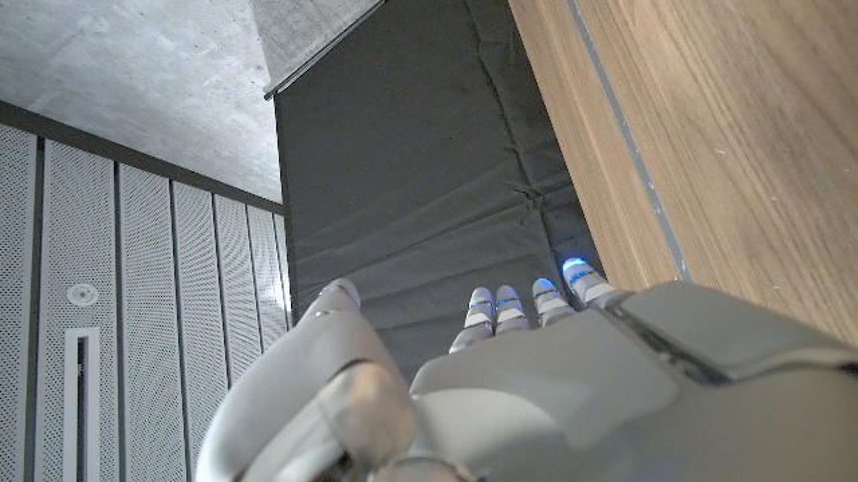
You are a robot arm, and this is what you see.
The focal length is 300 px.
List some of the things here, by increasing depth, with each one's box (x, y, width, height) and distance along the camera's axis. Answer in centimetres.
- black fabric curtain: [275, 0, 326, 380]; 80.5 cm
- round white ceiling device: [67, 284, 31, 23]; 101.0 cm

